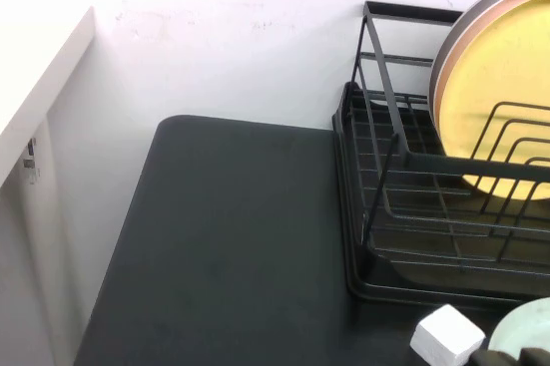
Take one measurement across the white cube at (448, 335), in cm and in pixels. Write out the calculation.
Real span ≈ 4.3 cm
Edge pixels: (426, 361), (465, 317)
Span in pixels = √((465 - 426)² + (361 - 317)²) = 59 px
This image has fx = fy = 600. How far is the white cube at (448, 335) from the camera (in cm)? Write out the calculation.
Distance from the camera = focal length × real span / span in pixels = 600 × 4.3 / 59 = 43.7 cm
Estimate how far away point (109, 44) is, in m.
0.672
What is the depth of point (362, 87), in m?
0.657
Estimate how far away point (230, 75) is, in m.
0.694
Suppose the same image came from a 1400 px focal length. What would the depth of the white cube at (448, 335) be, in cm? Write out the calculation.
Distance from the camera = focal length × real span / span in pixels = 1400 × 4.3 / 59 = 102.0 cm
